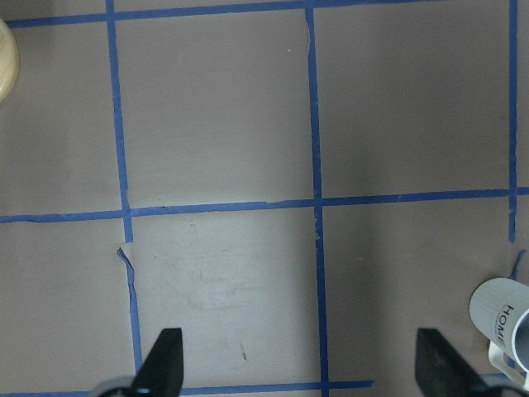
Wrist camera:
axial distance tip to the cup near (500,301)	0.27 m.
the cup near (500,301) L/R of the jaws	Right.
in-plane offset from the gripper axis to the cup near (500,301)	Right 0.26 m and down 0.09 m.
